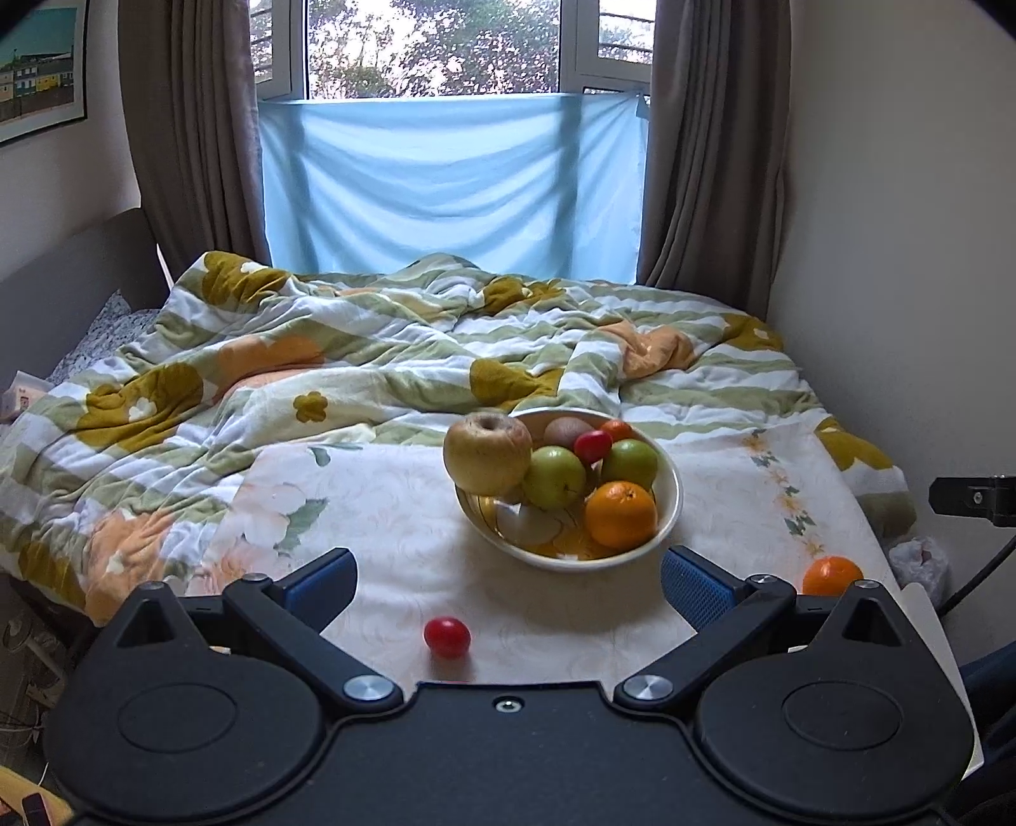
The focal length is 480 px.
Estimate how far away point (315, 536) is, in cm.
38.2
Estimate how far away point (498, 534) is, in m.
0.38
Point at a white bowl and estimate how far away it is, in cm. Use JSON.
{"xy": [668, 502], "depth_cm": 39.0}
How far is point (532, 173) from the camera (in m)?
1.35
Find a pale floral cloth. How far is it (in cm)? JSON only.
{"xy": [381, 509], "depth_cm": 41.1}
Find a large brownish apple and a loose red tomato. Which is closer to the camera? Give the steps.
Large brownish apple: at (488, 452), depth ≈ 35.0 cm
Loose red tomato: at (447, 636), depth ≈ 29.4 cm
Depths: 29.4 < 35.0
Closer: loose red tomato
